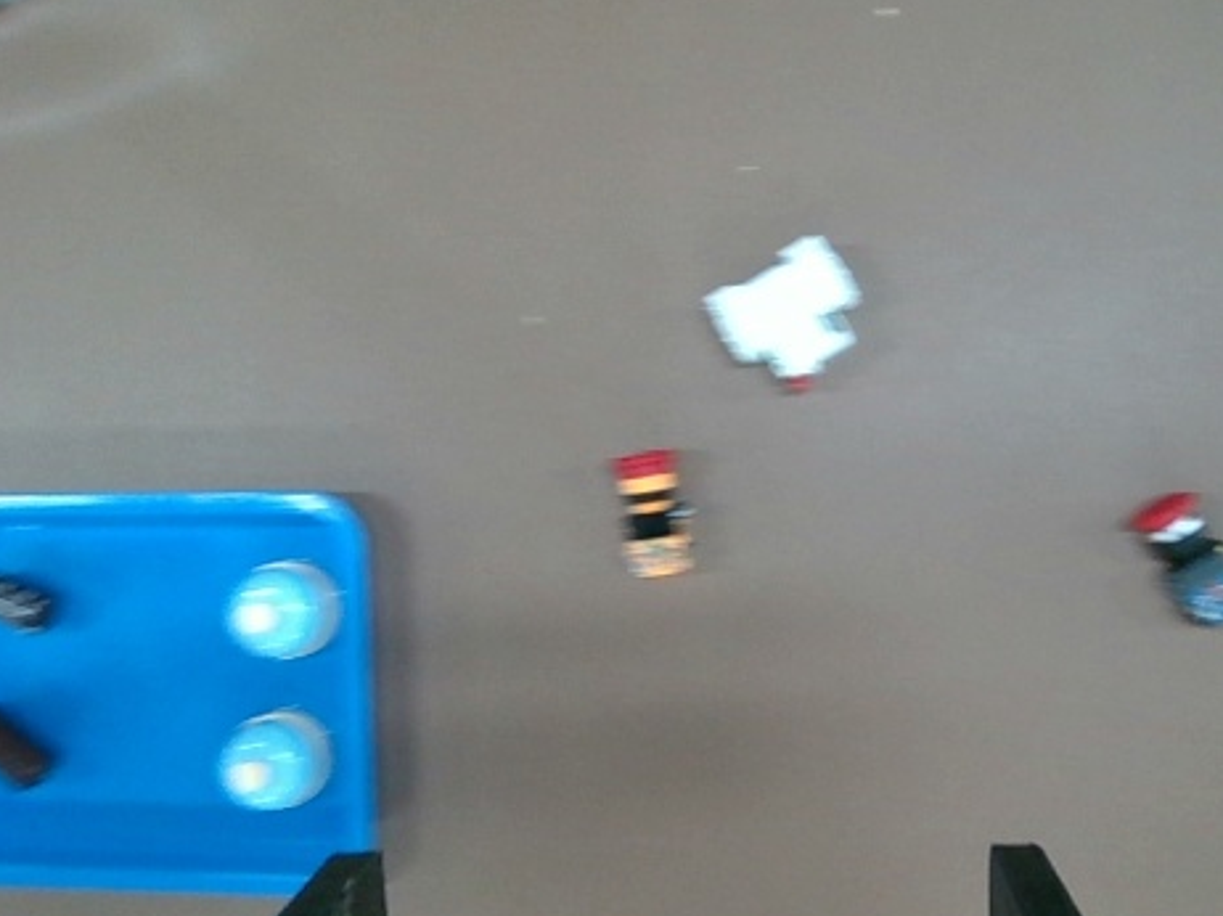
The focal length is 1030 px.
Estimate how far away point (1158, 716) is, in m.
0.63
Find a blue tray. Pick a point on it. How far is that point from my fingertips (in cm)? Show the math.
Where the fingertips would meet: pixel (688, 867), depth ~ 16.4 cm
Blue tray: pixel (133, 689), depth ~ 69.9 cm
Forward = object depth - fingertip depth = 69.9 - 16.4 = 53.5 cm
Right of the fingertips ~ -41.7 cm
Down from the fingertips ~ 7.5 cm
Distance = sqrt(forward**2 + right**2 + down**2) = sqrt(53.5**2 + (-41.7)**2 + 7.5**2) = 68.2 cm
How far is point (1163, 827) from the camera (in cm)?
63.2
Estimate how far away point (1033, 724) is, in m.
0.64
